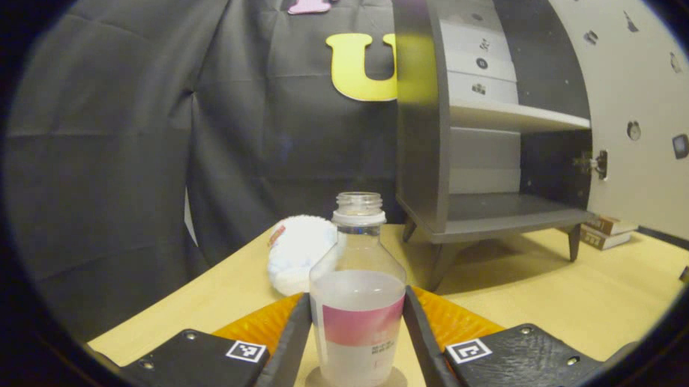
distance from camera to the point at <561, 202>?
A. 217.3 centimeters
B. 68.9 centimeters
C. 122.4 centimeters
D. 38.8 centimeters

D

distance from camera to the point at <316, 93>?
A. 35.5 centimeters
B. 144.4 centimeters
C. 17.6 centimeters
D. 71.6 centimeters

D

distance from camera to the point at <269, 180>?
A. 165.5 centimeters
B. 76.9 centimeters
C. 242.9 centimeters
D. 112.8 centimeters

B

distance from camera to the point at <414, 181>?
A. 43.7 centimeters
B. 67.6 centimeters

A

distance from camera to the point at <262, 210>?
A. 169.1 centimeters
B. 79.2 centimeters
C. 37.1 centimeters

B

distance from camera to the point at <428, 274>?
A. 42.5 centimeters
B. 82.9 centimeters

A

